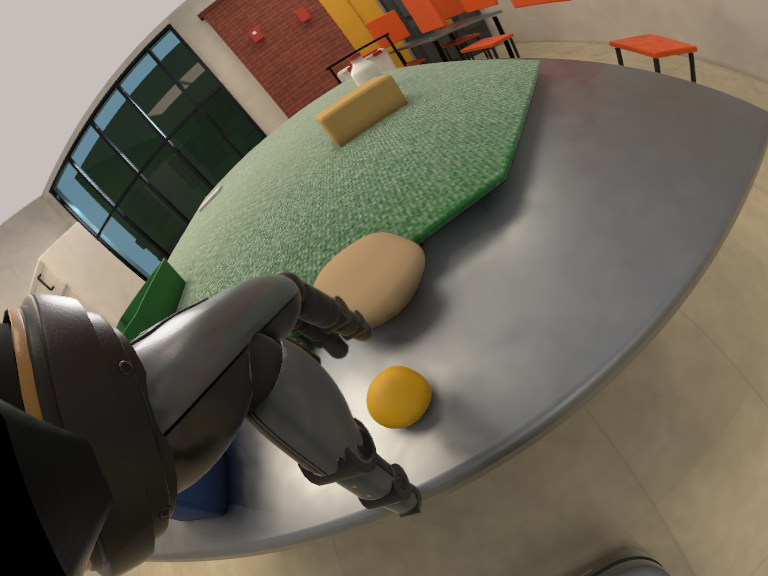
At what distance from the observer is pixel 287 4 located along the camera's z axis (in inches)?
107.17

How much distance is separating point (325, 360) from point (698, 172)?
491 millimetres

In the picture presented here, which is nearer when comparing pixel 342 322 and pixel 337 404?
pixel 337 404

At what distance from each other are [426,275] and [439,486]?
210mm

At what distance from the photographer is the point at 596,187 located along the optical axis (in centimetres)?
25.9

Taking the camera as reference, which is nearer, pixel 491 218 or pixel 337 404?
pixel 337 404

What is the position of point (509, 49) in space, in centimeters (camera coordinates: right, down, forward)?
(150.4, -285.9, 254.6)

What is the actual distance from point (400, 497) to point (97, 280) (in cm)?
361.2

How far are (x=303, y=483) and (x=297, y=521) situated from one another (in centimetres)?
4.0

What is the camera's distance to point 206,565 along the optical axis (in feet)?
3.016

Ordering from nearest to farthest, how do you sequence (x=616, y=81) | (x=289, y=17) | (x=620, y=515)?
(x=616, y=81) < (x=620, y=515) < (x=289, y=17)

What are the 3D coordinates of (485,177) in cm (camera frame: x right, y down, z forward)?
(11.7, -12.7, 31.4)

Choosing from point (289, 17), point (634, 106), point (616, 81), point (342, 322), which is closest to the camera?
point (342, 322)

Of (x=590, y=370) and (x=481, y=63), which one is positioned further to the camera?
(x=481, y=63)

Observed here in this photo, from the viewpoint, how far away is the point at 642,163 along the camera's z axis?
0.775 ft

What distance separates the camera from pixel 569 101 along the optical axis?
383mm

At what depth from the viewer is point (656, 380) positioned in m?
0.613

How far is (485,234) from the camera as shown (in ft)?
1.015

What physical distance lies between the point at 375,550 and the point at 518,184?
1124mm

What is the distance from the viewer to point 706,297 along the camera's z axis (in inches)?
23.81

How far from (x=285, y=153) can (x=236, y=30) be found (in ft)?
12.585

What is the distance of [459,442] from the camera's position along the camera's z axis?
197 mm

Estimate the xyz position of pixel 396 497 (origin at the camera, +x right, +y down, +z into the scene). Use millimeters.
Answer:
(5, 87, 103)
